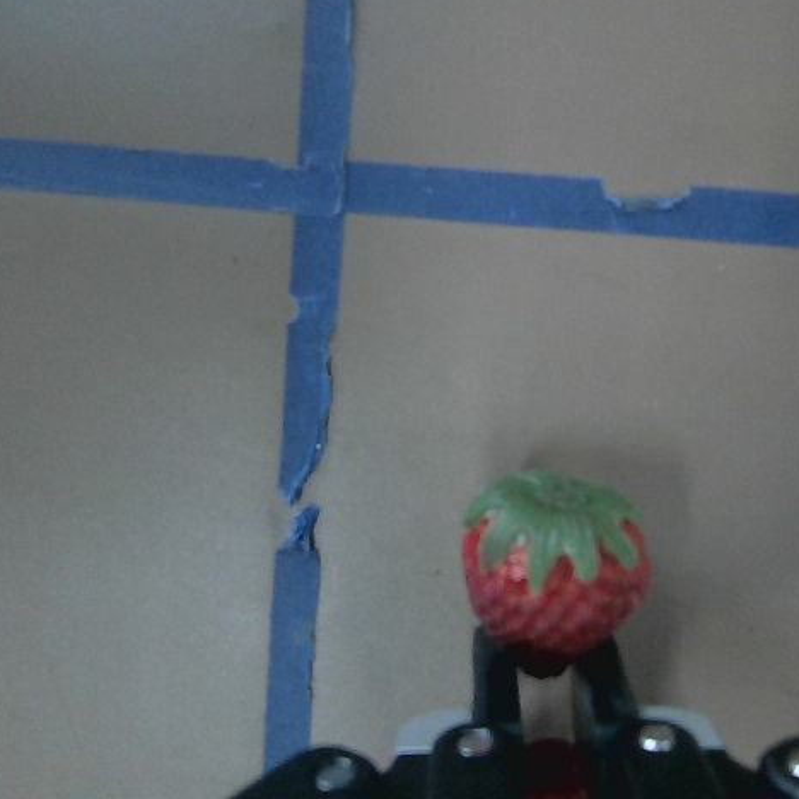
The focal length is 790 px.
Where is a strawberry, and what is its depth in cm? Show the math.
Location: (557, 567)
Edges: (499, 481), (606, 638)
Size in the image = sqrt((606 - 499)^2 + (638 - 481)^2) = 190 px
Real size ≈ 3.2 cm
Distance = focal length * real size / size in the image = 790 * 3.2 / 190 = 13.3 cm
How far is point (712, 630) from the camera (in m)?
0.157
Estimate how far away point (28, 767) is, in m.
0.170
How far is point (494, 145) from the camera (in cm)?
15.1
